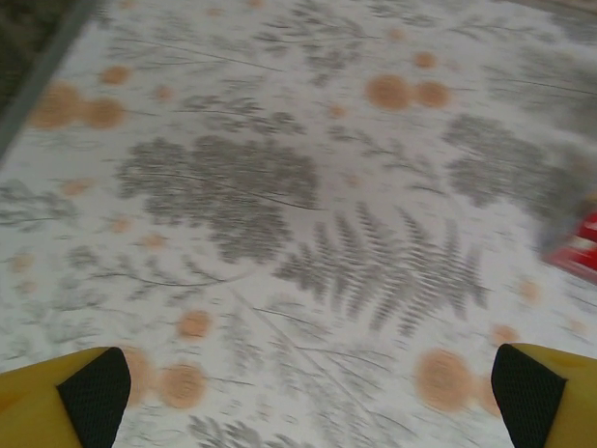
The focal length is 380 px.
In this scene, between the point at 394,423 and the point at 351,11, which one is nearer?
the point at 394,423

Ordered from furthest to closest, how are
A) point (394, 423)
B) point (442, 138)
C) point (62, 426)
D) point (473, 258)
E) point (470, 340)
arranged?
point (442, 138) → point (473, 258) → point (470, 340) → point (394, 423) → point (62, 426)

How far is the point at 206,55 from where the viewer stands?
0.334 meters

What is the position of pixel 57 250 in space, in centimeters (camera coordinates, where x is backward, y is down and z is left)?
(-26.8, 1.9, 17.2)

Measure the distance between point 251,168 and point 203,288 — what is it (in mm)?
100

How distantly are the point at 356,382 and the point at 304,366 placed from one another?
3.7cm

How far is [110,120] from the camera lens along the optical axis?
30.6 centimetres

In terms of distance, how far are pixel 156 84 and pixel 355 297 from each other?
24.2cm

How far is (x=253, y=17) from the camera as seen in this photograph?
352mm

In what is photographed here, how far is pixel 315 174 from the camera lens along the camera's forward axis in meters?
0.302

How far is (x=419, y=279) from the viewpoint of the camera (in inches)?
11.00

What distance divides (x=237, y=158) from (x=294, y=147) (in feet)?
0.155

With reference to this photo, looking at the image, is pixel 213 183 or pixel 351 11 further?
pixel 351 11

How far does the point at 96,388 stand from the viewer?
0.266 ft

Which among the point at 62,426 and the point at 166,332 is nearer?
the point at 62,426

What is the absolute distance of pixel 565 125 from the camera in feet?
1.106

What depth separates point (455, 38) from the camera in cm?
36.2

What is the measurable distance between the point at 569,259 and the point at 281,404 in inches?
9.36

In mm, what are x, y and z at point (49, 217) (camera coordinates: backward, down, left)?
(-275, -5, 182)

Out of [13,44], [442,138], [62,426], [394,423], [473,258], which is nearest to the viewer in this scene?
[62,426]

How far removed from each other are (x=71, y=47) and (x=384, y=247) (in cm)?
31.6

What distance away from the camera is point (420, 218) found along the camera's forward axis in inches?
11.65

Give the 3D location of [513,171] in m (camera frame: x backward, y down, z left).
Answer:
(-0.317, -0.045, -0.183)
